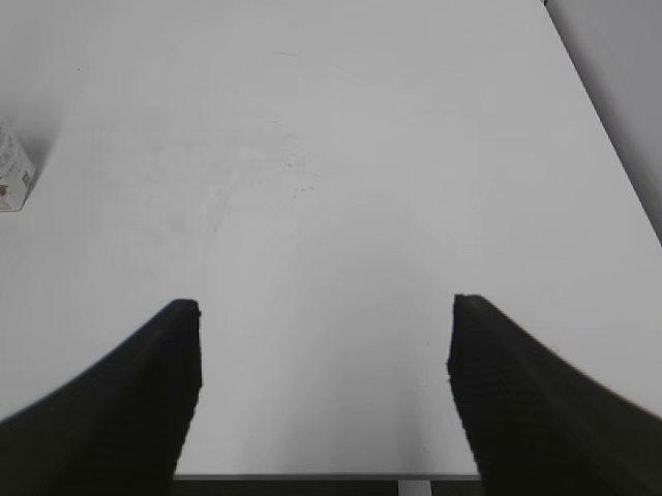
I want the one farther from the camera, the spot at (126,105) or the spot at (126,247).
spot at (126,105)
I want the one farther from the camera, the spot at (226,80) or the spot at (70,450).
spot at (226,80)
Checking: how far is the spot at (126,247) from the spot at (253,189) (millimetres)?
116
